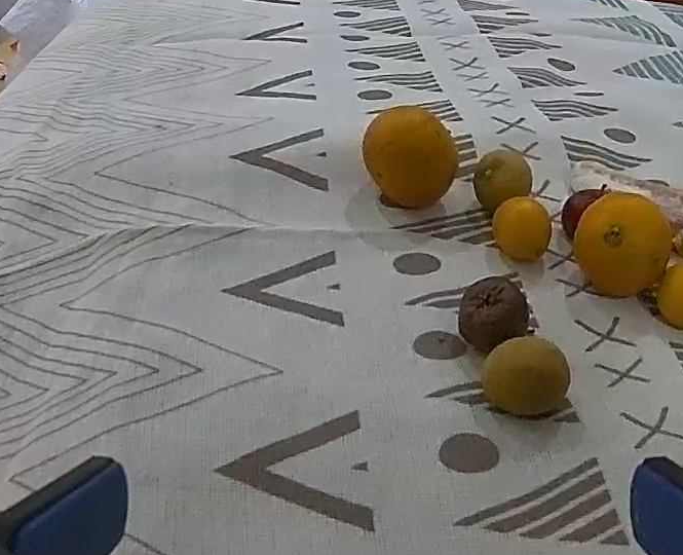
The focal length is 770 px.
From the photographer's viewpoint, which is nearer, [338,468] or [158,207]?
[338,468]

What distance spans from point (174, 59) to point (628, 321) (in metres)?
0.306

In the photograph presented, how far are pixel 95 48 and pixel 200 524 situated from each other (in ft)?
1.163

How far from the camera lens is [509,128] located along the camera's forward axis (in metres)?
0.359

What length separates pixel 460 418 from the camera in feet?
0.749

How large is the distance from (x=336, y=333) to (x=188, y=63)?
243 mm

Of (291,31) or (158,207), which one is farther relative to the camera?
(291,31)

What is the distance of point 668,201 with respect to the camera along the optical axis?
0.299 m

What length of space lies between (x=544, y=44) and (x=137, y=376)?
1.139 feet

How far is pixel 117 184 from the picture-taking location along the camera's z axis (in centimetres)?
32.4

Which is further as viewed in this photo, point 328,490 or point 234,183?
point 234,183

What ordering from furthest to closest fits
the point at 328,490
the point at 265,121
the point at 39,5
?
the point at 39,5 > the point at 265,121 > the point at 328,490

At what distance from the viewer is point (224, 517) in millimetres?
198

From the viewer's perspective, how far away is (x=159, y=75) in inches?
16.56

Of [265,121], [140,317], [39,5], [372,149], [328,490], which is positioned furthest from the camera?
[39,5]

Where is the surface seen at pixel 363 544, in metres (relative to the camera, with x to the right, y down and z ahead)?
(0.005, 0.070, 0.193)

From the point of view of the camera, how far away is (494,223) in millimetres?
293

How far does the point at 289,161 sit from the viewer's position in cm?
33.5

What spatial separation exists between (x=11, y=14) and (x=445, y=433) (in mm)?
1595

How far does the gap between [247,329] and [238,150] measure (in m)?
0.113

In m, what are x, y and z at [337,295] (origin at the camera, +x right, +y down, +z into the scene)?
(-0.002, 0.006, 0.275)

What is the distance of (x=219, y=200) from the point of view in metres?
0.315

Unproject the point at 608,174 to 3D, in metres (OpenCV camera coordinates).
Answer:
(0.118, -0.046, 0.322)
